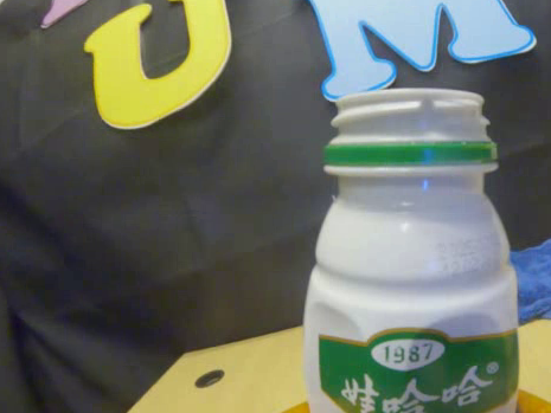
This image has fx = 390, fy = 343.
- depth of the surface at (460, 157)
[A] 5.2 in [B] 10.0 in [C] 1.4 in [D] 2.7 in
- D
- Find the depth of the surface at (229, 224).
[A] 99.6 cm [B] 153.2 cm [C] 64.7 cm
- C
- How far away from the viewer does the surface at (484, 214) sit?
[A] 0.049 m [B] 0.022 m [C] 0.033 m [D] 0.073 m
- D
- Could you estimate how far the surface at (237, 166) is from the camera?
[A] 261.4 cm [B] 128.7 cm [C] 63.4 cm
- C
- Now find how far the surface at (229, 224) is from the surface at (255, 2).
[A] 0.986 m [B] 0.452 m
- B
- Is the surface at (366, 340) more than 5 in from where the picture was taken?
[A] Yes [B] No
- B
